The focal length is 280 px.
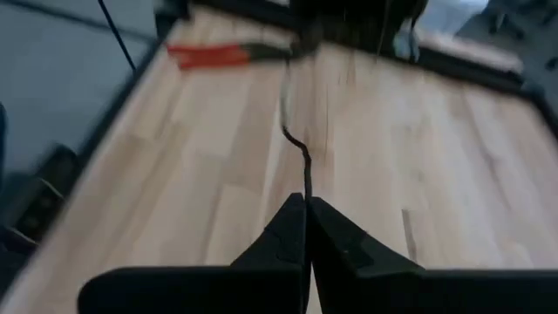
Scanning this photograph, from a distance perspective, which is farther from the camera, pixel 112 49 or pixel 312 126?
pixel 112 49

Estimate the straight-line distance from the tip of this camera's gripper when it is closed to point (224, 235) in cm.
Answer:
19.8

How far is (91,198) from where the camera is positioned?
27.5cm

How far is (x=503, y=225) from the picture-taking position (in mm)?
380

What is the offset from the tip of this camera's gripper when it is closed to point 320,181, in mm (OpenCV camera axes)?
(39, 10, 241)

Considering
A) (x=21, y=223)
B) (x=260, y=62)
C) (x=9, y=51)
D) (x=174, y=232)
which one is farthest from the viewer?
(x=9, y=51)

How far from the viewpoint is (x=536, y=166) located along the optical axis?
18.59 inches

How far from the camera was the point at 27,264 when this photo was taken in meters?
0.233

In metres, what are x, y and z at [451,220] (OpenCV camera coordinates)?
(0.222, 0.080, 0.365)

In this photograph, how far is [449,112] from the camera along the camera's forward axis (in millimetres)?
501

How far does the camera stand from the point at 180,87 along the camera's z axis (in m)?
0.384

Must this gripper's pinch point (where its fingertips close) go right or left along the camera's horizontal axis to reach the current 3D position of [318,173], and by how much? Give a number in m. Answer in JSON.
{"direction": "right", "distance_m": 0.038}

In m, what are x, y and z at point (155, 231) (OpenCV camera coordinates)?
(-0.121, 0.071, 0.272)

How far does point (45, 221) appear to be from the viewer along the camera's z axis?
0.773 feet

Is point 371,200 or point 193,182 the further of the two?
point 371,200

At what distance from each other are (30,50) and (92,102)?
1.461 ft

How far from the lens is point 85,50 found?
4.604ft

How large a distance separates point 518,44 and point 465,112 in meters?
3.160

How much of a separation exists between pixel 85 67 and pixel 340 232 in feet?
5.409

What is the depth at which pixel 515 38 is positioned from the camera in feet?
9.203

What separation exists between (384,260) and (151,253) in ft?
0.834

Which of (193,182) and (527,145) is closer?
(193,182)

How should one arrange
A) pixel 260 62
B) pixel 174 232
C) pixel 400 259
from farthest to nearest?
1. pixel 260 62
2. pixel 174 232
3. pixel 400 259

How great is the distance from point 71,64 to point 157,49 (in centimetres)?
126.1

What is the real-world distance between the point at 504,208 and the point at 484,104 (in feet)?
0.798

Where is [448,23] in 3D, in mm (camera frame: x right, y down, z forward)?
(875, -705, 1454)

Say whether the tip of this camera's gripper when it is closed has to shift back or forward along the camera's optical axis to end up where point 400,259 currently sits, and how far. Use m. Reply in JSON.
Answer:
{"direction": "back", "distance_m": 0.048}
